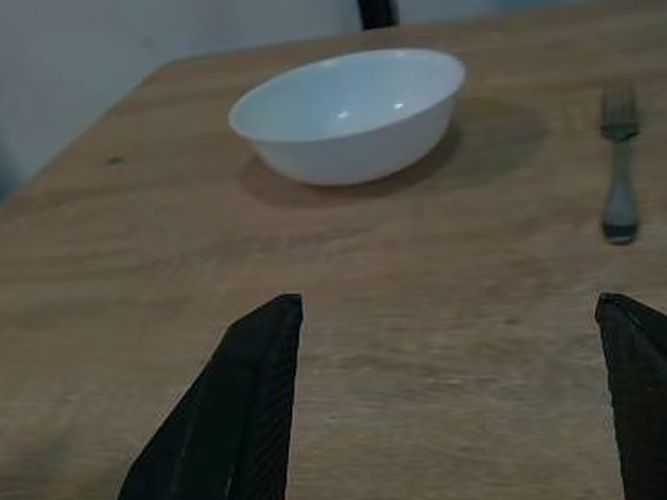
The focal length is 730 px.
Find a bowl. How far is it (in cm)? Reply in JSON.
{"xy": [345, 115], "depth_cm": 50.6}
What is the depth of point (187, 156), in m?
0.539
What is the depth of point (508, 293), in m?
0.309
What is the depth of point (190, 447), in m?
0.074
